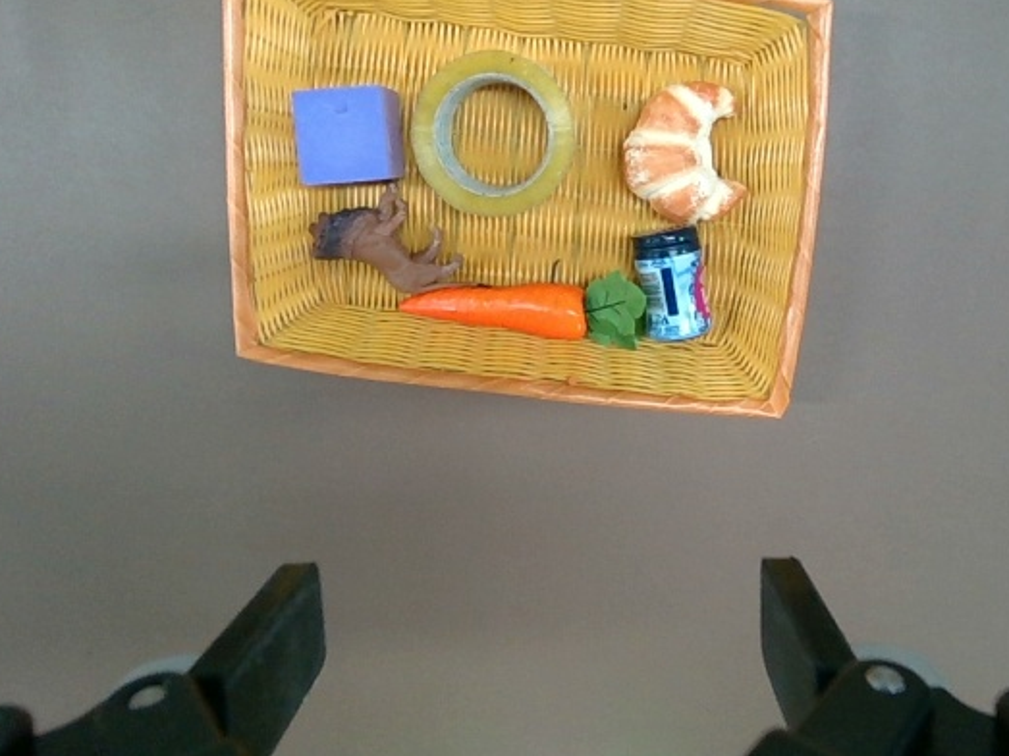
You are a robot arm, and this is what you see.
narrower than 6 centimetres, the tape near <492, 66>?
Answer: No.
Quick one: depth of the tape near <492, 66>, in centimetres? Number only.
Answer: 50.3
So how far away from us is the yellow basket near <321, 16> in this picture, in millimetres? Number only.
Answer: 530
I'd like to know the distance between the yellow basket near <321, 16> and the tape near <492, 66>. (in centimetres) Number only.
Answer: 13.7
